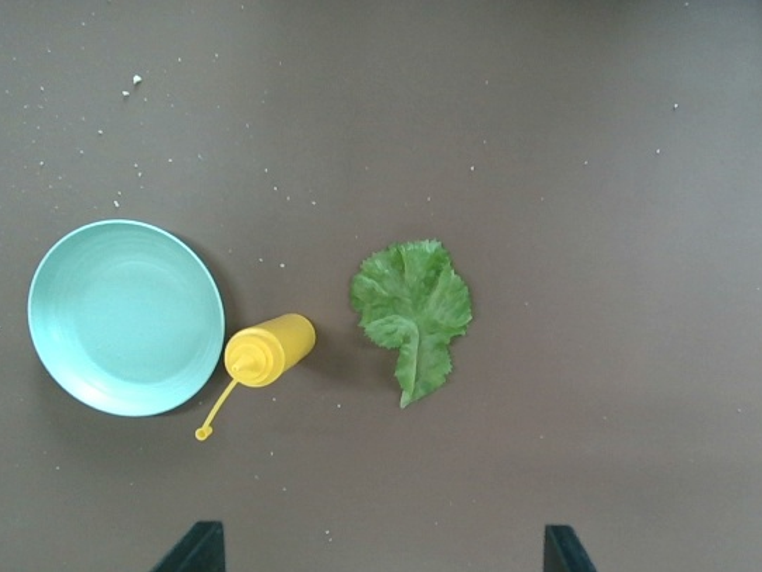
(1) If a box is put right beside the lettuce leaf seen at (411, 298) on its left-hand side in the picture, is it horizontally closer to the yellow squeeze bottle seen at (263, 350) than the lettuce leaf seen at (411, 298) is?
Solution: Yes
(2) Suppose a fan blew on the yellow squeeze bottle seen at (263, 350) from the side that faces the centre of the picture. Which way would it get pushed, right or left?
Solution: Left
